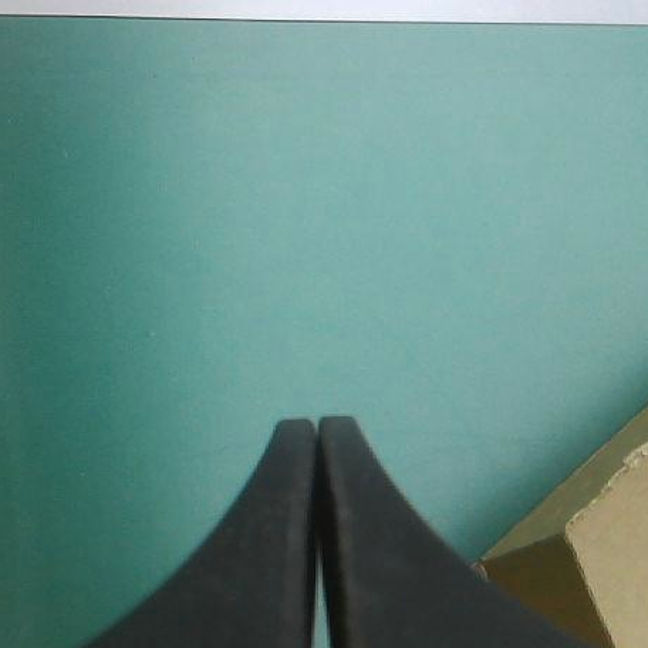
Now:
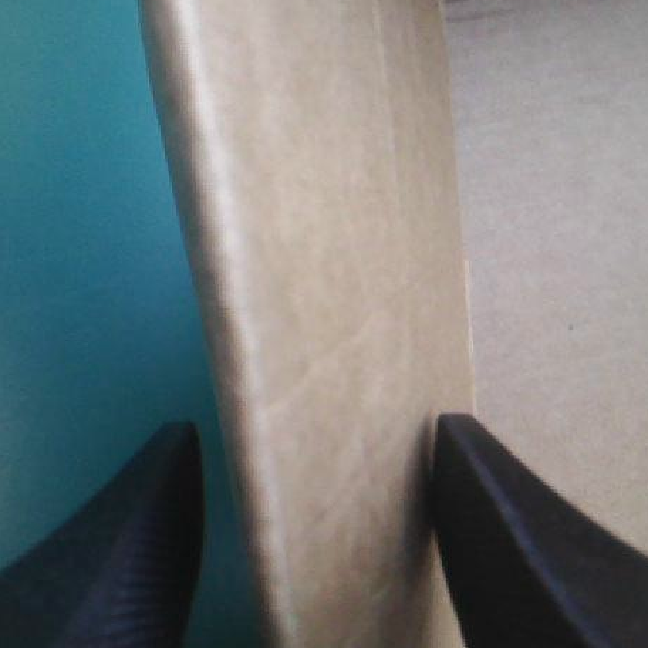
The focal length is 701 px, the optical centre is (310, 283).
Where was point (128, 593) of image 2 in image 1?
on the gripper
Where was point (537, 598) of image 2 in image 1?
on the gripper
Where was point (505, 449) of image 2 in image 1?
on the gripper
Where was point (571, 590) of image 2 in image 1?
on the gripper
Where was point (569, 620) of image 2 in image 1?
on the gripper
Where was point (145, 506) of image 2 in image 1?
on the gripper
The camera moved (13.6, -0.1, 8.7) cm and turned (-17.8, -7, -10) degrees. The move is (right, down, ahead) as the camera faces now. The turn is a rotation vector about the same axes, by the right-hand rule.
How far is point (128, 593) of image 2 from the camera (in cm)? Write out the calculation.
Match in image 1: it moves with the camera, so can't triangulate
Estimated depth ≈ 7.9 cm
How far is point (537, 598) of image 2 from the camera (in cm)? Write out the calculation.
Match in image 1: it moves with the camera, so can't triangulate
Estimated depth ≈ 7.1 cm
